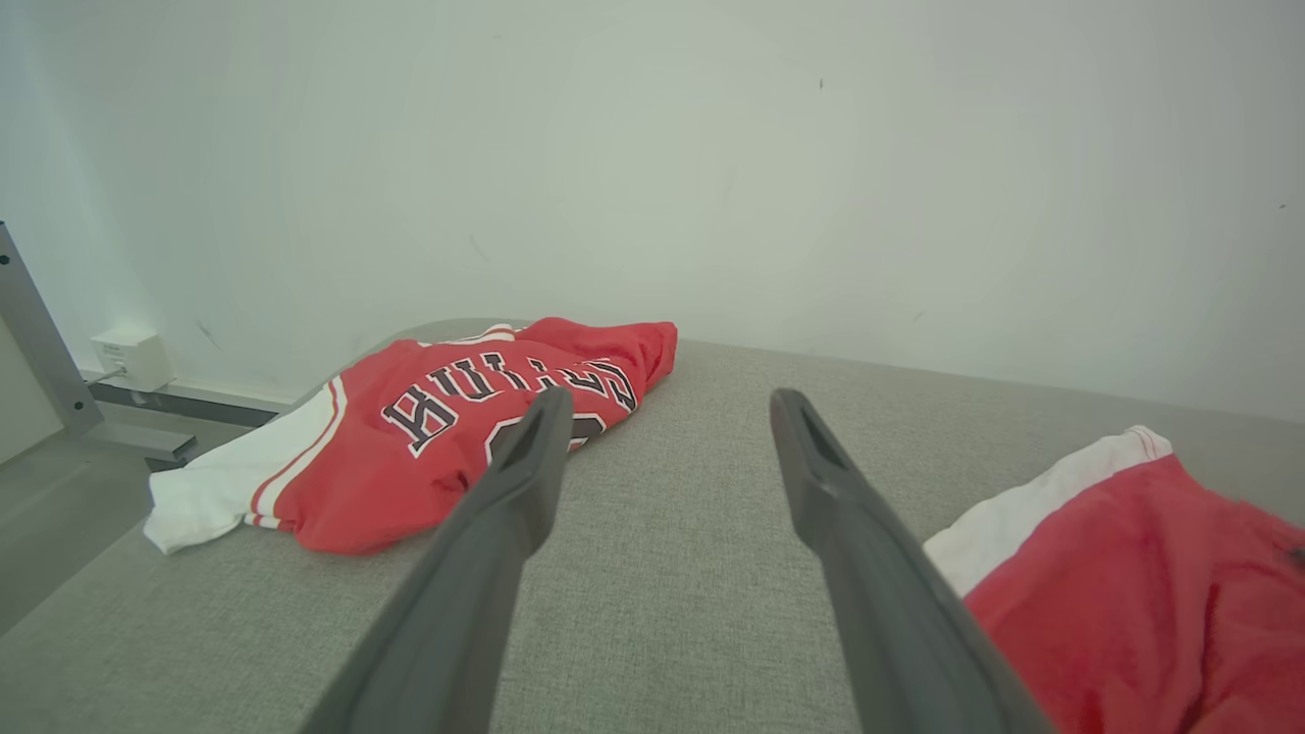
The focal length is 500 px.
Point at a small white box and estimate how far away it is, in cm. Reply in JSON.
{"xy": [128, 348], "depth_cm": 73.1}
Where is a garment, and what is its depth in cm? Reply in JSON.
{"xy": [351, 475], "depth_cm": 24.0}
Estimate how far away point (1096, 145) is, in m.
0.528
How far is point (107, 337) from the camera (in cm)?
74.0
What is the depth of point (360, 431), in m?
0.259
